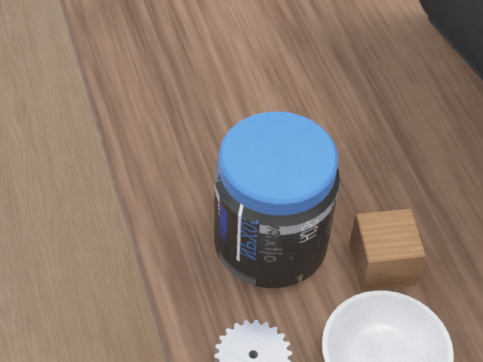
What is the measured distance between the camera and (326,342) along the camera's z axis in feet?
1.667

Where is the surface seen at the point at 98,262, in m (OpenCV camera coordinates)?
(-0.212, 0.120, 1.279)

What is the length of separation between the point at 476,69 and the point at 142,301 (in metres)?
0.708

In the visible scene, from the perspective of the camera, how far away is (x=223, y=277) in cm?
55.6

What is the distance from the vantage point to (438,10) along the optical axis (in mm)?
636

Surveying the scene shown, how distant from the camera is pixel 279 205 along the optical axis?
0.478m

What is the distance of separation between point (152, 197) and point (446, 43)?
0.275 metres

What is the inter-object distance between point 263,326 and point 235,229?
63 mm

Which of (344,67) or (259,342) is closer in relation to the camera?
(259,342)

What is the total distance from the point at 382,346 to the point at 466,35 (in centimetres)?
22.7

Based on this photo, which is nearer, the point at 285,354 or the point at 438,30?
the point at 285,354

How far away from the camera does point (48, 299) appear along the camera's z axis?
123.9 centimetres

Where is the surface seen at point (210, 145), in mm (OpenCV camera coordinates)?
(-22, -26, 622)

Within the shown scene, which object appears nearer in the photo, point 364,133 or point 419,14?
point 364,133

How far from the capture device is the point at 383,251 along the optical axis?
1.730 feet

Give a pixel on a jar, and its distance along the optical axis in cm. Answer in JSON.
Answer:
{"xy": [275, 198], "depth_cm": 47.7}

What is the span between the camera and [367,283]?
1.785 feet

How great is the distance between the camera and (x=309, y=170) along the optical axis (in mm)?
489
